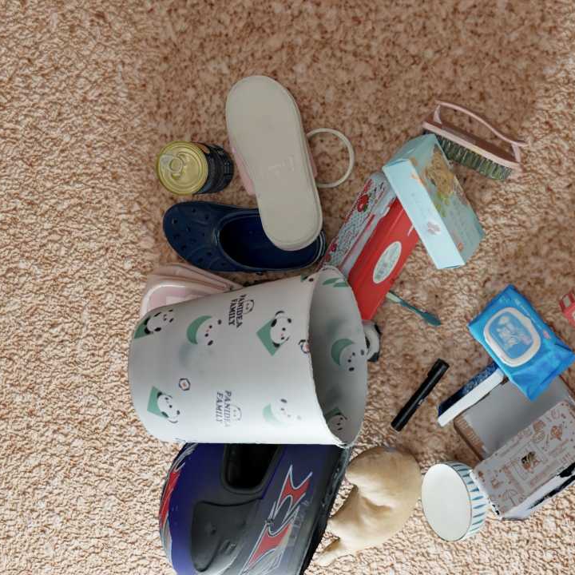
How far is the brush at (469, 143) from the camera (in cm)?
101.3
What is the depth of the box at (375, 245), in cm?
106.5
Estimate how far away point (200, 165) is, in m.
1.016
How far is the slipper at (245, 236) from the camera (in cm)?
107.0
